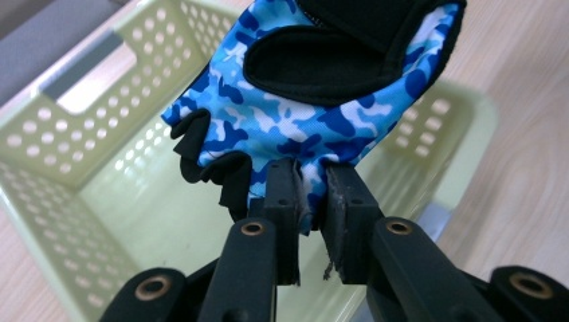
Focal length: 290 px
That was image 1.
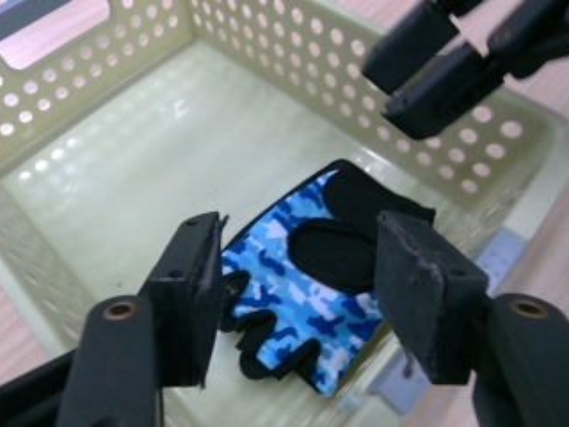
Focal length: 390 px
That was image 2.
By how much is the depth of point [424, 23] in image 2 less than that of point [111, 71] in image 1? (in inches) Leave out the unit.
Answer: 8.0
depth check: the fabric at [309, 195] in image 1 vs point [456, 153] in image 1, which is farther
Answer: point [456, 153] in image 1
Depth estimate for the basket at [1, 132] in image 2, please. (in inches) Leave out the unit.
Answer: 9.8
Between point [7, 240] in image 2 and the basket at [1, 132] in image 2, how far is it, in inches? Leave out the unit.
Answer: 4.8
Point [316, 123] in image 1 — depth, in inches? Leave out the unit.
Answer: 3.5
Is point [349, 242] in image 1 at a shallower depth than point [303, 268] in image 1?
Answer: yes
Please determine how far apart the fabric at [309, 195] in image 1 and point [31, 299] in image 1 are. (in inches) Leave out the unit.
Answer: 10.9
